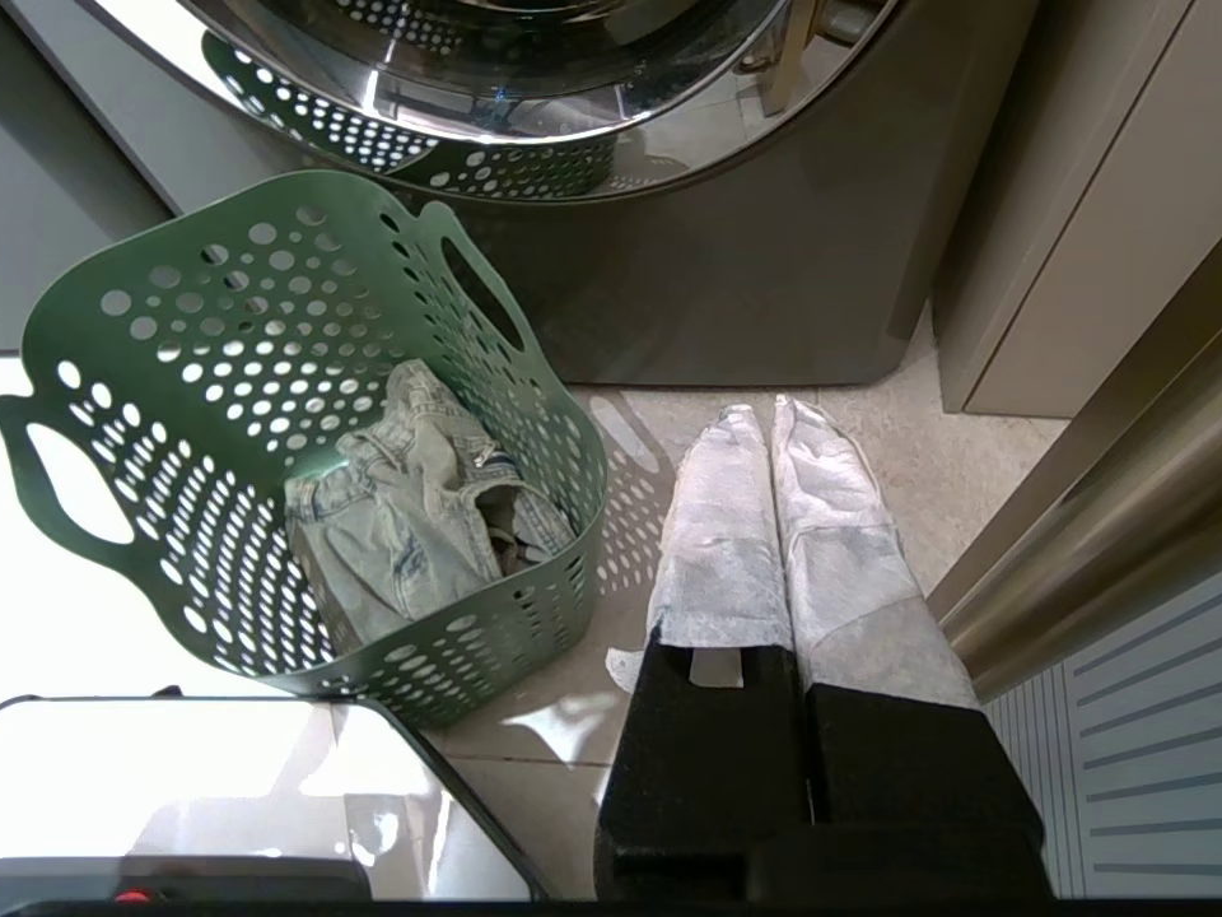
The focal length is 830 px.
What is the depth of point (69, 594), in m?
0.801
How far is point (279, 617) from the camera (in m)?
0.666
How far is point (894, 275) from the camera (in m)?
0.717
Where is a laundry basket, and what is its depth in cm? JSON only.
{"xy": [217, 341], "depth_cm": 69.6}
